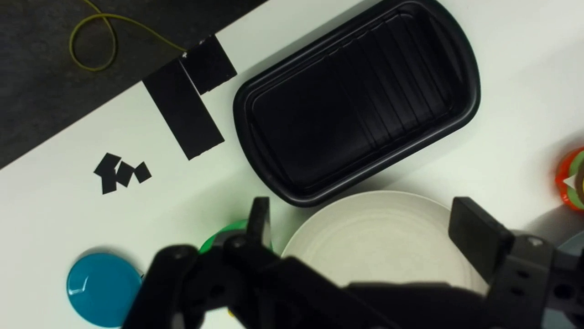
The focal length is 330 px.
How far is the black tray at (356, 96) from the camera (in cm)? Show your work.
Physical span ≈ 25.6 cm
Edges: (247, 158), (467, 39)
Apparent span = √((467 − 247)² + (158 − 39)²) = 250 px
Depth = focal length × physical span ÷ apparent span = 330 × 25.6 ÷ 250 = 33.8 cm
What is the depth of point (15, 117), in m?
1.246
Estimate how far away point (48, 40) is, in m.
1.194
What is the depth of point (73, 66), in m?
1.204
